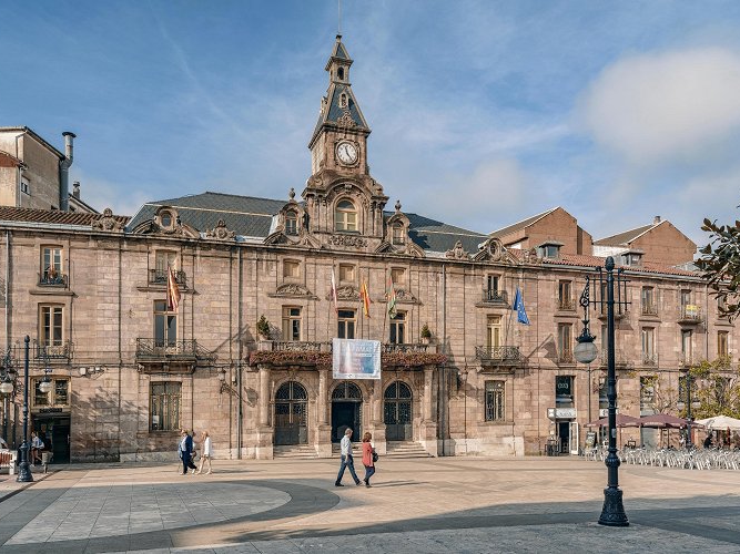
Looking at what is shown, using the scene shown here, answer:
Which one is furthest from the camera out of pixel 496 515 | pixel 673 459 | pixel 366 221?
pixel 366 221

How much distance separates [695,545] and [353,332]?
94.5 ft

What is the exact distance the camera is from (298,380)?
4032 cm

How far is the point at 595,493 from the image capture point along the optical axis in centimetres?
2350

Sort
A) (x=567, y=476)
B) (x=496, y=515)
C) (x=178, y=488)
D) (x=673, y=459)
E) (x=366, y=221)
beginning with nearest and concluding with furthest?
(x=496, y=515)
(x=178, y=488)
(x=567, y=476)
(x=673, y=459)
(x=366, y=221)

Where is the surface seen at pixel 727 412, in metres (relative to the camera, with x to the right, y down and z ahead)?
(21.92, 8.34, 45.11)

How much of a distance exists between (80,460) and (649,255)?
45.0 metres

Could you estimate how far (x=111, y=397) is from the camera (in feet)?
121

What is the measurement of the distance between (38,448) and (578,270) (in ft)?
108

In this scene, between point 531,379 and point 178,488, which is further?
point 531,379

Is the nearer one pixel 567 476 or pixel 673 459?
pixel 567 476

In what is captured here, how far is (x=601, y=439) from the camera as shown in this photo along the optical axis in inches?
1823

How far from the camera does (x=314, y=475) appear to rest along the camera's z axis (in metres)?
29.1

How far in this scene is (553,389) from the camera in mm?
46162

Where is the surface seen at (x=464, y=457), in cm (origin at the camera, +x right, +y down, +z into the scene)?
(543, 1038, 4236)

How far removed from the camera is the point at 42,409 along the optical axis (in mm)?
36005

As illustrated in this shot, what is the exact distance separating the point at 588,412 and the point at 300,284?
800 inches

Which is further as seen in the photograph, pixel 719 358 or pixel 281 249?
pixel 719 358

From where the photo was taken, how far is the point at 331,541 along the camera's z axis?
47.9 feet

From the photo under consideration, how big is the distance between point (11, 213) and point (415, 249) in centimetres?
2211

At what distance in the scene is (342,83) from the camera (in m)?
46.2

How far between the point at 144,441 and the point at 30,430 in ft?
17.6

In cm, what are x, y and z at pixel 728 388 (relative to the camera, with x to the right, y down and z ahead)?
(2410, 750, 4945)
